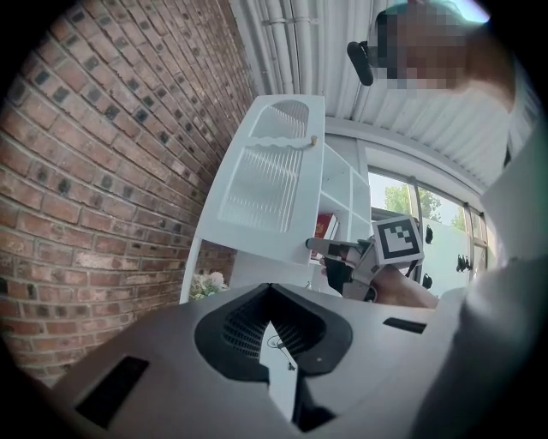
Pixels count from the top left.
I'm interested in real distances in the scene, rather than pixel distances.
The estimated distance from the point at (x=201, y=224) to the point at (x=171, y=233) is 291 millimetres.
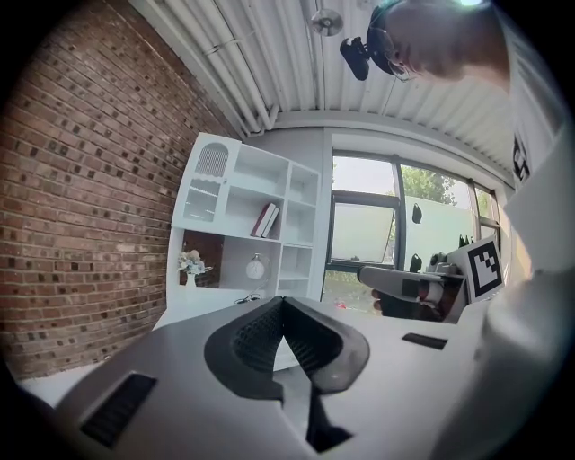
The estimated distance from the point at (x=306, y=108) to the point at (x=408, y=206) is 1811 millimetres.
